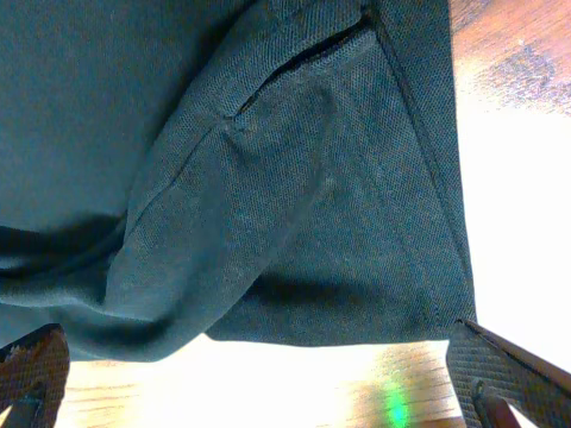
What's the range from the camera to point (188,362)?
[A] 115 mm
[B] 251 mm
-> [B] 251 mm
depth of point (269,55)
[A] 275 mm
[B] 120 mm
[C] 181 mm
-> [B] 120 mm
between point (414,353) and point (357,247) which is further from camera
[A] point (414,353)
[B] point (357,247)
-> [A] point (414,353)
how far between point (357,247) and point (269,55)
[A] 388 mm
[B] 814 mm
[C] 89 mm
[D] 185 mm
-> [C] 89 mm
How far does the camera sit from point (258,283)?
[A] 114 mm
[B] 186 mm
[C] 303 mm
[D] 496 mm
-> [B] 186 mm
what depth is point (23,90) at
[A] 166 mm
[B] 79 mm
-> [A] 166 mm
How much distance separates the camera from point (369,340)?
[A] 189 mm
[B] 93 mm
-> [A] 189 mm
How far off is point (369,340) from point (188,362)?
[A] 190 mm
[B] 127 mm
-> [B] 127 mm
